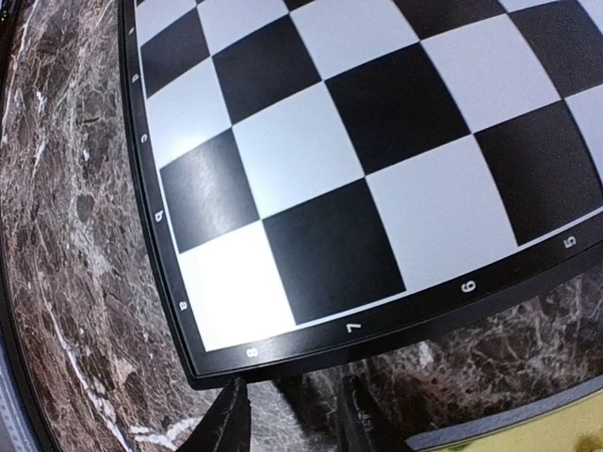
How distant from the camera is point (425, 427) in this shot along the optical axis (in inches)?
3.41

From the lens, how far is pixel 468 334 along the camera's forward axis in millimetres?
85

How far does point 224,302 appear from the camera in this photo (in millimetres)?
109

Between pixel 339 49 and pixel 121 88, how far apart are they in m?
0.11

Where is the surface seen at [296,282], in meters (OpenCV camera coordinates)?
(0.001, 0.017, 0.101)

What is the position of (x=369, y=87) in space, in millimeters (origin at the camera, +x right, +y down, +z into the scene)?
(25, -45, 96)

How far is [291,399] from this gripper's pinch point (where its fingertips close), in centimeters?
1.3

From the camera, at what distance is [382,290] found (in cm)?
9.2

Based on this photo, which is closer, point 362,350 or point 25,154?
point 362,350

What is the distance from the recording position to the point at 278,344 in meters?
0.10

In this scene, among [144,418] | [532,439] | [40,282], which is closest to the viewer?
[532,439]

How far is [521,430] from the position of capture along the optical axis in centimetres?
7.3

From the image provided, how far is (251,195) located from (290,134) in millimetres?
24

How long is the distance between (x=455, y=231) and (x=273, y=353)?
70 mm

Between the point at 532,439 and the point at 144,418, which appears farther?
the point at 144,418

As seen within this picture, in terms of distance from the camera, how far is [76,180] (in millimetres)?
149

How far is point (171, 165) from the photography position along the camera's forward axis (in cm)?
12.1

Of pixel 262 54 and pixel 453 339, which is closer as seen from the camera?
pixel 453 339

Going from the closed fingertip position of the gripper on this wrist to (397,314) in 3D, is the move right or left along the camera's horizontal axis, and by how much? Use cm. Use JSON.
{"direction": "right", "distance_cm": 3.1}

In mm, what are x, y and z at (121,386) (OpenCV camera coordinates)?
(-85, 79, 131)

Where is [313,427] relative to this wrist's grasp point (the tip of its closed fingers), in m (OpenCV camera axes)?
(0.007, 0.019, 0.006)

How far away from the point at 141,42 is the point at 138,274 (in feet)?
0.38

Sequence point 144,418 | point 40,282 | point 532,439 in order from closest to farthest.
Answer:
point 532,439
point 144,418
point 40,282

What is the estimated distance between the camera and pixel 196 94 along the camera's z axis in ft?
0.39

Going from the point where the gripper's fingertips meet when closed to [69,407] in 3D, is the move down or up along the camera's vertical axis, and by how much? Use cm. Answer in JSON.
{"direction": "down", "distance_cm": 6.3}

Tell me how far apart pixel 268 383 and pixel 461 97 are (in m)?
0.12

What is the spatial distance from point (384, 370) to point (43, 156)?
0.23m
